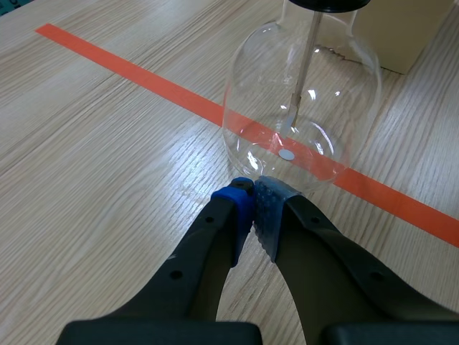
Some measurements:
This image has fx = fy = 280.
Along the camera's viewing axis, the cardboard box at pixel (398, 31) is 24.3 cm out.
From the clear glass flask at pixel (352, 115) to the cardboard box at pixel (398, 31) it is 8.7 cm.
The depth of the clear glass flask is 23.8 cm.
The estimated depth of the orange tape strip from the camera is 18.5 cm.
